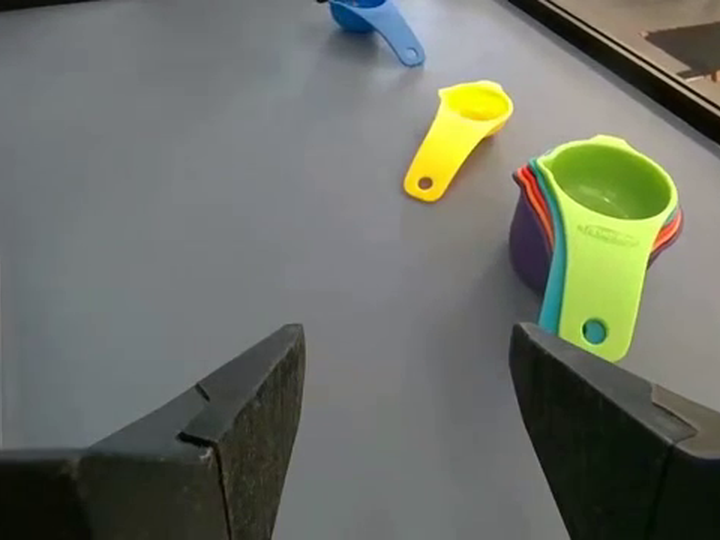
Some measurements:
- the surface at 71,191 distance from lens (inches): 13.7
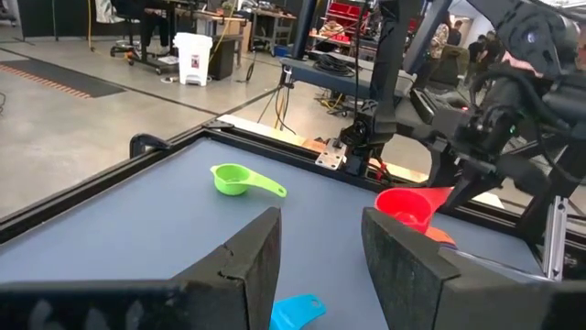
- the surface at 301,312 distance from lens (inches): 12.1
